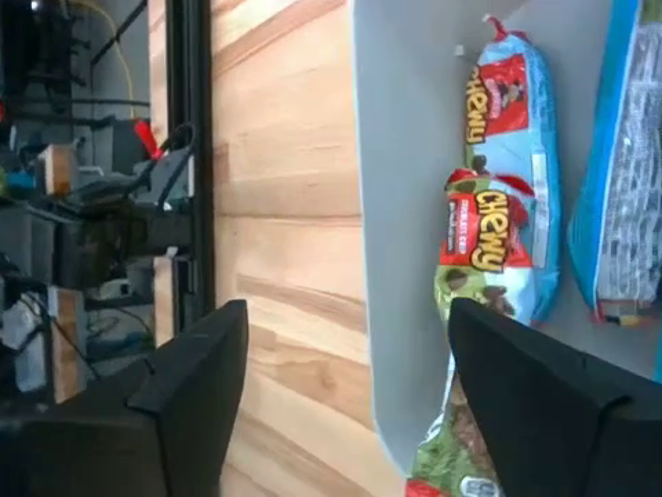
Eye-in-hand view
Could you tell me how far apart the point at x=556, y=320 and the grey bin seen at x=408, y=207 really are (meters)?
0.079 m
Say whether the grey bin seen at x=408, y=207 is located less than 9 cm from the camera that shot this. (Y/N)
N
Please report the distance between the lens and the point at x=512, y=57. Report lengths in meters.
0.177 m
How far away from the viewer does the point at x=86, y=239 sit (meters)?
0.373 m
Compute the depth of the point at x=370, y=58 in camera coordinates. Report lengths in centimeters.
17.1 cm
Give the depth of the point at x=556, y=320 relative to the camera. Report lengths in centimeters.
19.1 cm
